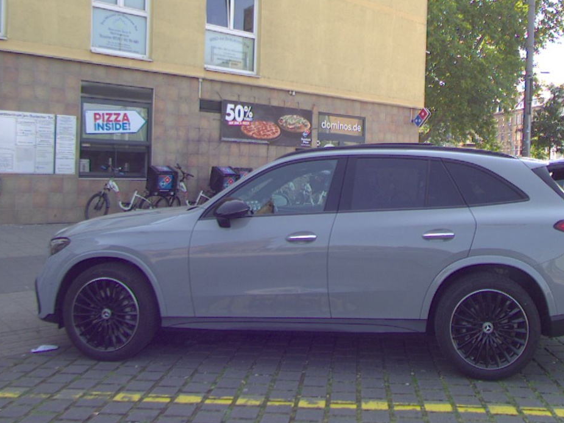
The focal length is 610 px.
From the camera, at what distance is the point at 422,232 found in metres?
4.36

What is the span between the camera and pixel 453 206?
4407mm

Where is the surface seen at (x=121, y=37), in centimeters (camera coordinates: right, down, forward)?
(-349, -367, 1329)

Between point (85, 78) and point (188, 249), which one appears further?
point (85, 78)

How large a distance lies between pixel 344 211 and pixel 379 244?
36 cm

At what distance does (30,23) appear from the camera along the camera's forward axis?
39.3ft

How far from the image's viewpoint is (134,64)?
1330 cm

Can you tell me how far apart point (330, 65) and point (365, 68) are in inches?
55.3

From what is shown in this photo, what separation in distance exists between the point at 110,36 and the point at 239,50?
339 centimetres

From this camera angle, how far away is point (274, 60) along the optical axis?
1574 centimetres

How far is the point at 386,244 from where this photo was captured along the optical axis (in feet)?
14.4

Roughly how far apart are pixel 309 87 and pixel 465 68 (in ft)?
51.9

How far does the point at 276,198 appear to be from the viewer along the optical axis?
16.5ft

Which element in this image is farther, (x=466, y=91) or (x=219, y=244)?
(x=466, y=91)

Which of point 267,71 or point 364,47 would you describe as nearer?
point 267,71

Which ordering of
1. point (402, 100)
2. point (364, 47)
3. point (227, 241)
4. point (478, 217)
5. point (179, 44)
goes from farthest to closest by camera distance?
point (402, 100) → point (364, 47) → point (179, 44) → point (227, 241) → point (478, 217)

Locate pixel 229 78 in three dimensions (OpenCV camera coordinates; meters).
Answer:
(-1.27, -3.16, 14.86)

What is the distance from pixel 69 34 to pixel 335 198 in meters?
9.77

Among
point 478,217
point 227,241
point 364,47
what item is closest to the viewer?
point 478,217

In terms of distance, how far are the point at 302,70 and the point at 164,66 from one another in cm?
417

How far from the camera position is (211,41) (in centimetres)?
1477

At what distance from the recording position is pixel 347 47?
682 inches

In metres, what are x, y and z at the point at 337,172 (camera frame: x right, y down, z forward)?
(0.43, -0.29, 4.63)
